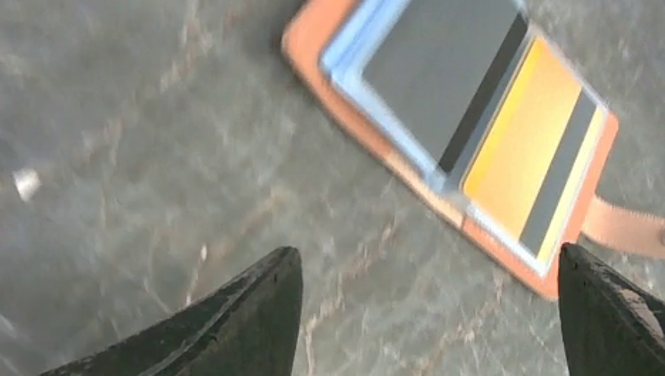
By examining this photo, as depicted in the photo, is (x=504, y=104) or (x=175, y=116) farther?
(x=504, y=104)

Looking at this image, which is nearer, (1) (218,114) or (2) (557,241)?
(1) (218,114)

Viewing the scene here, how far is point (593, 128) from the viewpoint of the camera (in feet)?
0.901

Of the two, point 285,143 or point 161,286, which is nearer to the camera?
point 161,286

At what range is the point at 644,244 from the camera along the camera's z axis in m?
0.271

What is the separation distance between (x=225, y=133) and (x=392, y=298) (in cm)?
8.1

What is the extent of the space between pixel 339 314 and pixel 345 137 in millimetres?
61

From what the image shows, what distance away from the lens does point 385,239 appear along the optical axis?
0.733 ft

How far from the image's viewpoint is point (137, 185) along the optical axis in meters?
0.186

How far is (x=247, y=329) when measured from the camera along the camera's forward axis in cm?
10.8

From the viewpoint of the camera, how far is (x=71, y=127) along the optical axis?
0.181m

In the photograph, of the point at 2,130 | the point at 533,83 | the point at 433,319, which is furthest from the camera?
the point at 533,83

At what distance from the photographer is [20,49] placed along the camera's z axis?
17.7cm

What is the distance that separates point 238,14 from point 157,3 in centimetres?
2.5

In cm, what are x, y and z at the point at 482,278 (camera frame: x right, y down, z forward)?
(6.1, 3.7, 24.3)

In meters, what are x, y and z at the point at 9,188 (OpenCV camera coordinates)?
(-0.081, 0.000, 0.172)

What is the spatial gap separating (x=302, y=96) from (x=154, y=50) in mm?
48

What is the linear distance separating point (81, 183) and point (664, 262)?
0.908 feet

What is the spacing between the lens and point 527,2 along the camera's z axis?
0.278 meters

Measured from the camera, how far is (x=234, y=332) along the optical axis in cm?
10.1

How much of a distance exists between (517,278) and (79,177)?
0.551 feet

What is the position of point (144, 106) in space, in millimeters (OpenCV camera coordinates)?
(-53, -24, 190)

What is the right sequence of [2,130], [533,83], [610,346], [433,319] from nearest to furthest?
[610,346], [2,130], [433,319], [533,83]
